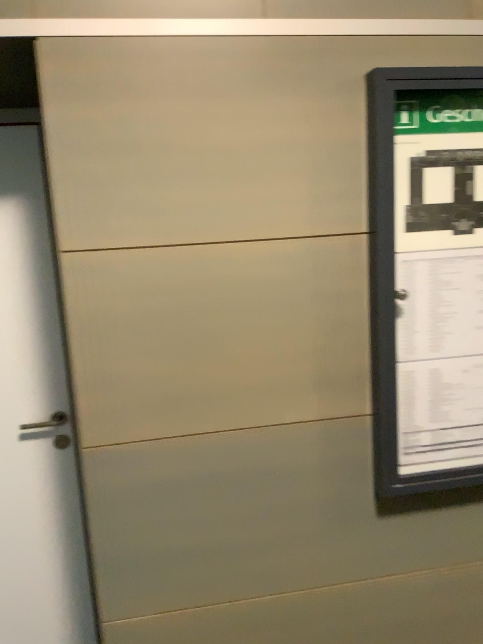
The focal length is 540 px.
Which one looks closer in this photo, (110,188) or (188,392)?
(110,188)

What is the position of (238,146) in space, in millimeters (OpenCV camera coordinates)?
(-4, -421, 1347)

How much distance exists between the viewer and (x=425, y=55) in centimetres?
139

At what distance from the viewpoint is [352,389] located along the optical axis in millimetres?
1494

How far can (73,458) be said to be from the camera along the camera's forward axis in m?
1.90

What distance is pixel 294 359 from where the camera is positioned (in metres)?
1.46

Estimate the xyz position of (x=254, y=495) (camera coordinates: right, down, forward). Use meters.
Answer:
(0.04, 0.50, 1.50)

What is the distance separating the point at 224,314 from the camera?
1.41 m

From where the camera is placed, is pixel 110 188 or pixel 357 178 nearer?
pixel 110 188

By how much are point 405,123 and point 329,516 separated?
1091 millimetres

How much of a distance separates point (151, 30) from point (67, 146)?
334 millimetres

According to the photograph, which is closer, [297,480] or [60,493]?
[297,480]

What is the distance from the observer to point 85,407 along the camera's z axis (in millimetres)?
1382

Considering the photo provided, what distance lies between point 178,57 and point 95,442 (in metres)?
0.97

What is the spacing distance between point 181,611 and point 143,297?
89 cm

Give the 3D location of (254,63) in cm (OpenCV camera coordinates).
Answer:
(3, -62, 132)

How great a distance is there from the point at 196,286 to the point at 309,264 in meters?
0.30

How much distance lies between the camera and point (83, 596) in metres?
2.00

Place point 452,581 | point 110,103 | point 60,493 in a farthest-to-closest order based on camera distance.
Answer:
point 60,493 > point 452,581 > point 110,103

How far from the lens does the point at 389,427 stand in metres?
1.47

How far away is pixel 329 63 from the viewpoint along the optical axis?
1352mm

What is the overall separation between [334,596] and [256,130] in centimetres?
133

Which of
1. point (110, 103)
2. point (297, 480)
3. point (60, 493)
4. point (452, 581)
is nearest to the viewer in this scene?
point (110, 103)
